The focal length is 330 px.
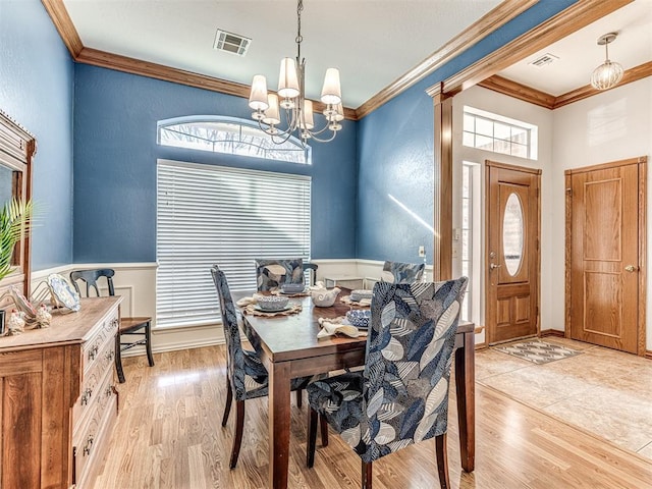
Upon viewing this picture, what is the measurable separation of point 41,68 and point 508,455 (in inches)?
159

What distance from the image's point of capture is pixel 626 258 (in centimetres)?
369

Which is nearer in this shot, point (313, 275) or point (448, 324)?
point (448, 324)

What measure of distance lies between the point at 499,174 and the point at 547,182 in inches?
38.6

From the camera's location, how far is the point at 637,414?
2350mm

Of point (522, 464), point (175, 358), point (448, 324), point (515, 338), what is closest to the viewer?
point (448, 324)

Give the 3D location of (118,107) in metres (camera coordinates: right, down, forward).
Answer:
(-2.11, -1.40, 3.36)

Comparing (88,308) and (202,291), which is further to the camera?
(202,291)

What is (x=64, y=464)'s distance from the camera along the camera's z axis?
4.45 ft

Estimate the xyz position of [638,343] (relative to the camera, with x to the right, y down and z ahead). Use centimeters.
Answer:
(337, 107, 356)

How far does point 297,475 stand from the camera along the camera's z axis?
5.60 feet

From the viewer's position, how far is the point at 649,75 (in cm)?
344

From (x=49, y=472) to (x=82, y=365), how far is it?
0.44 meters

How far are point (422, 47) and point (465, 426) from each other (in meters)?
3.13

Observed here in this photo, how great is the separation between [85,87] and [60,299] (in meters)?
2.52

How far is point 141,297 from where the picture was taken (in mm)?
3451

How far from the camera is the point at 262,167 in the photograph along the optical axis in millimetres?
4051

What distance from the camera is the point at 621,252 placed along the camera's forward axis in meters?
3.72

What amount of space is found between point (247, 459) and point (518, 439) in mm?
1634

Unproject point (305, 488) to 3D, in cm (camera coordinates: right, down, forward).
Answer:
(-10, 119, 161)

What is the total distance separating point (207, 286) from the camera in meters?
3.83

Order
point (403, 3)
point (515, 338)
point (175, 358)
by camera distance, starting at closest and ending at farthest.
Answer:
point (403, 3), point (175, 358), point (515, 338)
